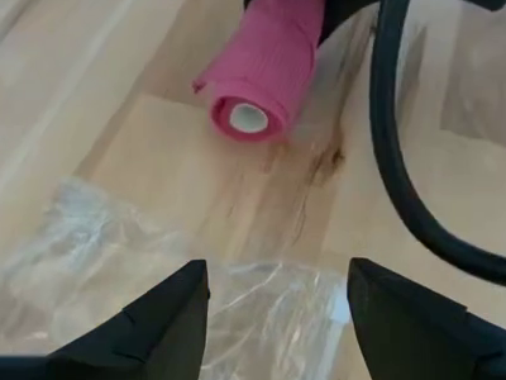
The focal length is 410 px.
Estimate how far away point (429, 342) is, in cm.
6.6
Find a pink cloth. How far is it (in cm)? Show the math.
Position in the image: (259, 72)
Edge pixels: (238, 30), (309, 81)
Apparent size = sqrt((309 - 238)^2 + (81 - 30)^2) = 87 px
Physical size ≈ 4.5 cm
Depth = focal length * physical size / apparent size = 410 * 4.5 / 87 = 21.2 cm
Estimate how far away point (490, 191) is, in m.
0.215
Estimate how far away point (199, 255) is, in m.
0.210
